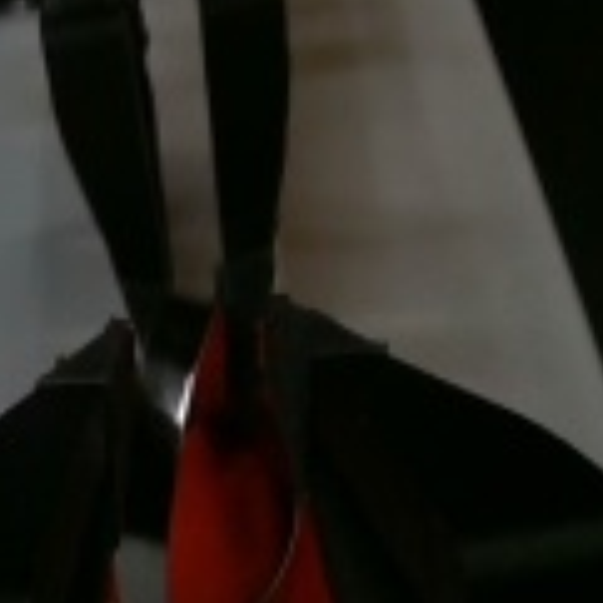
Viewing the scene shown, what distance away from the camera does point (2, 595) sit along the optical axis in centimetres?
7.0

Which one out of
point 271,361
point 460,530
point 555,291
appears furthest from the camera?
point 555,291

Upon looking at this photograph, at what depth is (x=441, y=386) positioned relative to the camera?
0.353 ft

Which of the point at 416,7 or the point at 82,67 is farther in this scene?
the point at 416,7

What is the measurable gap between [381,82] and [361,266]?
0.211 ft

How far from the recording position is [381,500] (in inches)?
3.81

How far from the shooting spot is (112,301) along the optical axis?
234mm

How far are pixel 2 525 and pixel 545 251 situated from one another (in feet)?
0.680

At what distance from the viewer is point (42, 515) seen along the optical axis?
0.080 meters

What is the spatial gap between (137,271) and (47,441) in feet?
0.272

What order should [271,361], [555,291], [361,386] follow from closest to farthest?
[361,386]
[271,361]
[555,291]

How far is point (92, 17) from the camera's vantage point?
0.160m

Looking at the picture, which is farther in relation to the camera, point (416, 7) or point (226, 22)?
point (416, 7)

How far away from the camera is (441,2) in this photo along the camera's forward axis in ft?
1.003

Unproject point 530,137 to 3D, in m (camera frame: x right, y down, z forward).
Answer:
(0.078, -0.043, 0.277)

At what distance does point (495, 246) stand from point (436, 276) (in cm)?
2.2

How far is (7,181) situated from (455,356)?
0.493 ft

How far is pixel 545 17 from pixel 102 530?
25.1 centimetres

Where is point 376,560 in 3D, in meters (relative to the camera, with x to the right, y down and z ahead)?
(0.011, 0.028, 0.119)

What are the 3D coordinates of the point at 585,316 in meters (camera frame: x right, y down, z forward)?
(0.083, 0.003, 0.245)

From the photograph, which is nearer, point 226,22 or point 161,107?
point 226,22

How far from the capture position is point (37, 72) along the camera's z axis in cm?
27.6

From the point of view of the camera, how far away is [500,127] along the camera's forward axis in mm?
277
